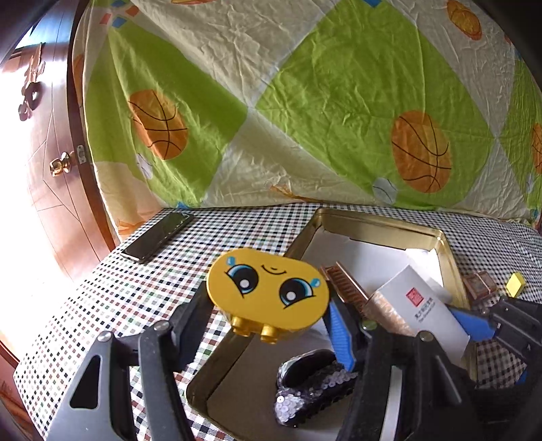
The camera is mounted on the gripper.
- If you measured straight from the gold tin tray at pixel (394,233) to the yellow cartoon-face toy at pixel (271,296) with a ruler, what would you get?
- approx. 24.1 cm
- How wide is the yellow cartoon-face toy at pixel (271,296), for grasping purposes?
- approx. 4.1 cm
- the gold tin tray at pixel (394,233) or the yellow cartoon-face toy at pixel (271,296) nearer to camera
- the yellow cartoon-face toy
